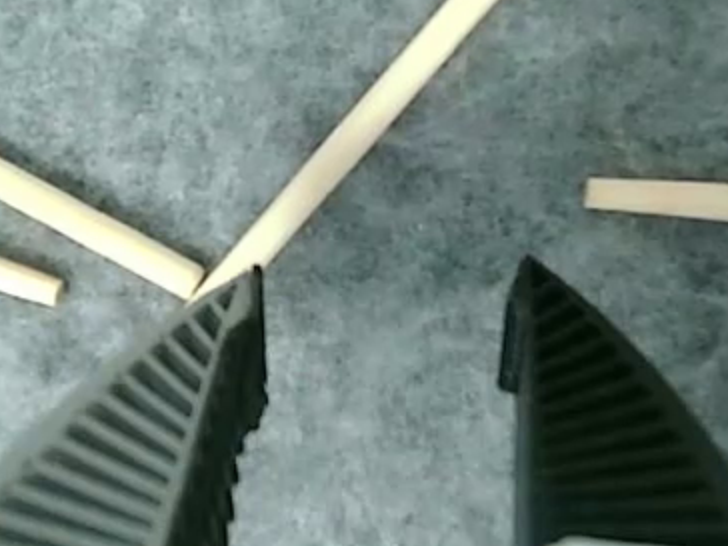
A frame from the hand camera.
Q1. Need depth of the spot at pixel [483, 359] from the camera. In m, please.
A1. I'd say 0.144m.

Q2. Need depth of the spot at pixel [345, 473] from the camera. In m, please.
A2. I'd say 0.150m.

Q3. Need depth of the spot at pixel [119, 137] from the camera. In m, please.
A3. I'd say 0.140m.

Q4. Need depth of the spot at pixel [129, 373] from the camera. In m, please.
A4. I'd say 0.105m.

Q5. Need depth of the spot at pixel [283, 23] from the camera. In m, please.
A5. I'd say 0.135m.

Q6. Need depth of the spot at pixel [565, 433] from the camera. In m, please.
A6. I'd say 0.096m.

